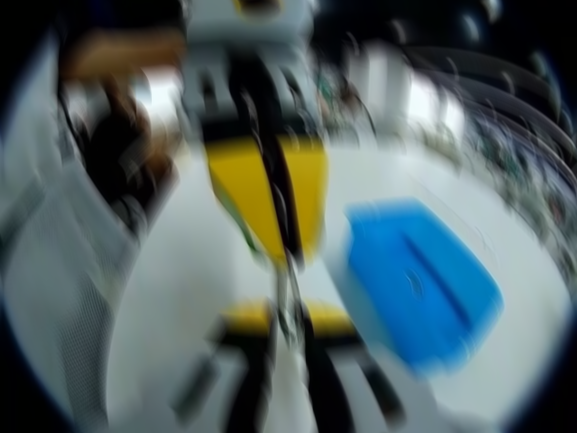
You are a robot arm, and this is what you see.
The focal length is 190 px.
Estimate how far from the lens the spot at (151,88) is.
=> approx. 2703 millimetres
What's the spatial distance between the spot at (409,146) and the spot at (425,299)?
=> approx. 3461 millimetres
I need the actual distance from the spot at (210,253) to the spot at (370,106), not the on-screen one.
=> approx. 4672 millimetres
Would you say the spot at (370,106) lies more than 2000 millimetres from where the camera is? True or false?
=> true
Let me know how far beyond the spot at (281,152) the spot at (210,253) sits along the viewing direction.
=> approx. 129 millimetres
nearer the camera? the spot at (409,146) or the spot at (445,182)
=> the spot at (445,182)
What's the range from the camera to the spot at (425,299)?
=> approx. 153 millimetres
